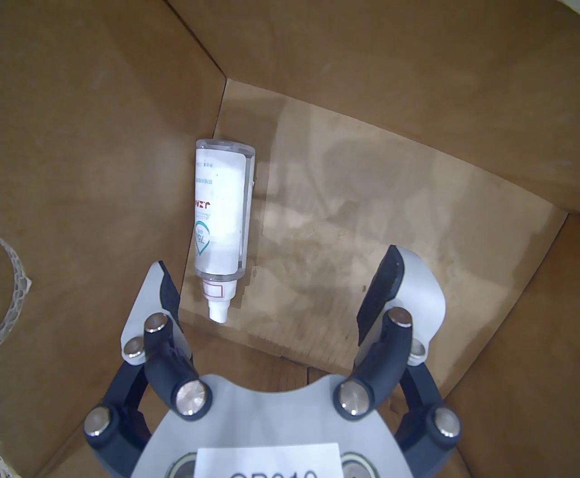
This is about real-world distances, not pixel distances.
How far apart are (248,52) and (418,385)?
16.7cm

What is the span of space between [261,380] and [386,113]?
0.222 meters

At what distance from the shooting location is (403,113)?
0.121 meters

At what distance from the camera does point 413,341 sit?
0.248 feet

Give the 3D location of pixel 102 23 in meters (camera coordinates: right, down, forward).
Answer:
(-0.062, -0.072, 0.066)

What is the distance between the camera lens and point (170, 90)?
11.0cm

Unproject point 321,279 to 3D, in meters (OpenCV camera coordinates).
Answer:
(0.030, 0.039, 0.190)

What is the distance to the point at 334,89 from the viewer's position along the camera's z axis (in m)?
0.123

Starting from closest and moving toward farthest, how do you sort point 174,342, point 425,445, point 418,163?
1. point 425,445
2. point 174,342
3. point 418,163

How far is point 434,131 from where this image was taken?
12.8cm

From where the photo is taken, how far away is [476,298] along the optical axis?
0.583 ft

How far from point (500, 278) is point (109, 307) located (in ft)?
0.923

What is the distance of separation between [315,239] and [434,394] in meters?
0.124

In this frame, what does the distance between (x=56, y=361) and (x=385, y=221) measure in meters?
0.212

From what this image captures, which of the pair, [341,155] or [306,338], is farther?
[306,338]

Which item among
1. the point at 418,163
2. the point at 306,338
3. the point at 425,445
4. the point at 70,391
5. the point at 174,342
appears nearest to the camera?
the point at 425,445

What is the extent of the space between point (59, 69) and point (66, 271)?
7.6 cm

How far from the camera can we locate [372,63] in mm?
88

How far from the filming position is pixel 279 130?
0.164 m

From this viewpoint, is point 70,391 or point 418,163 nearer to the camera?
point 70,391

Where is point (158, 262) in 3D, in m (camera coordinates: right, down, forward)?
(-0.062, 0.014, 0.106)

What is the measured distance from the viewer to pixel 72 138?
0.073 m

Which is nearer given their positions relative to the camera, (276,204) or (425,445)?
(425,445)
